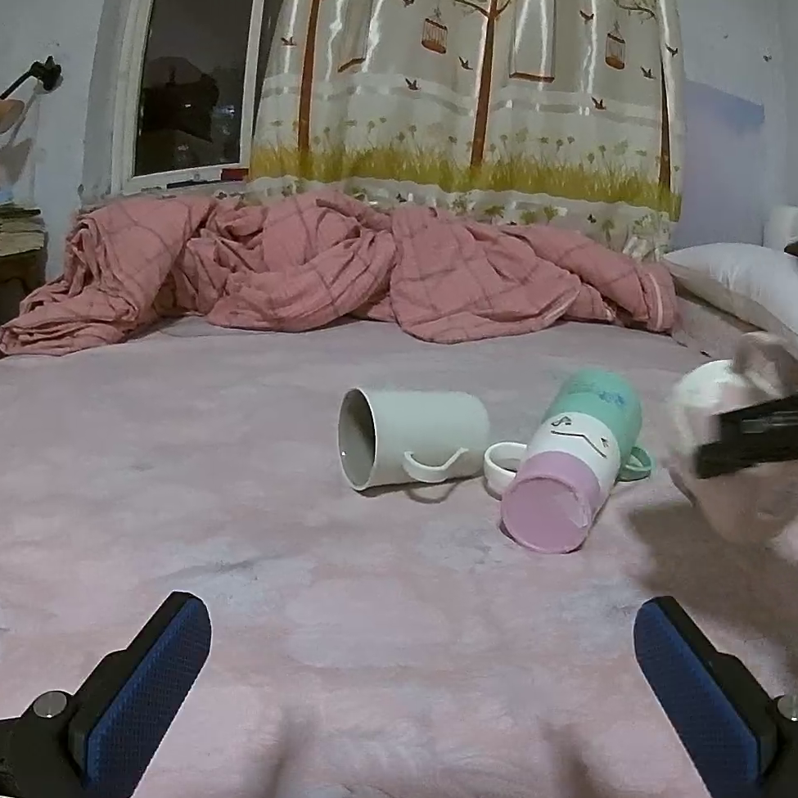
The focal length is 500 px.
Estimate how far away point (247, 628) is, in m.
0.250
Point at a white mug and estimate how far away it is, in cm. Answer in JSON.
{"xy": [413, 438], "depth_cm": 38.6}
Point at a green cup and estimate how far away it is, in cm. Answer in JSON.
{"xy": [601, 397], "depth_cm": 42.9}
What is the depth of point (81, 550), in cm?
29.3
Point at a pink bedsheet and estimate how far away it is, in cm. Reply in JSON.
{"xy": [176, 561], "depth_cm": 29.7}
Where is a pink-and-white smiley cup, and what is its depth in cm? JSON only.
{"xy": [565, 479], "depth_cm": 32.5}
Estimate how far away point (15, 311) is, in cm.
119.7
